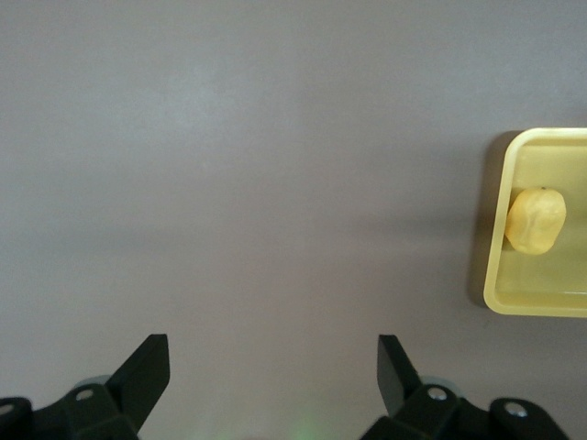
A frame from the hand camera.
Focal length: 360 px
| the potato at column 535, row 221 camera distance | 44.4 cm. |
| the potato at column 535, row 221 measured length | 8.7 cm. |
